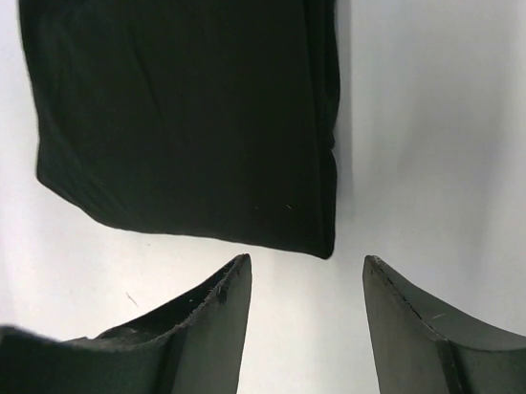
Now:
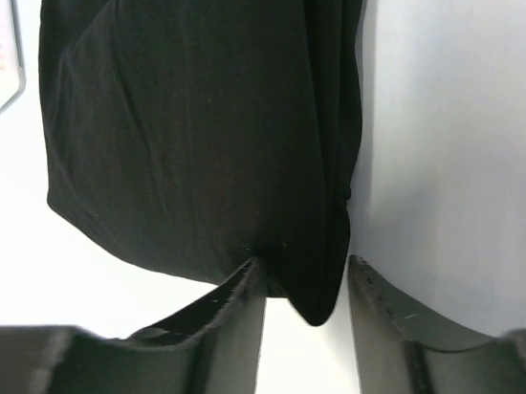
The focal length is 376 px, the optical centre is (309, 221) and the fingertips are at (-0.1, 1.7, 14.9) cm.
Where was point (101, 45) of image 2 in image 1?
[114, 25]
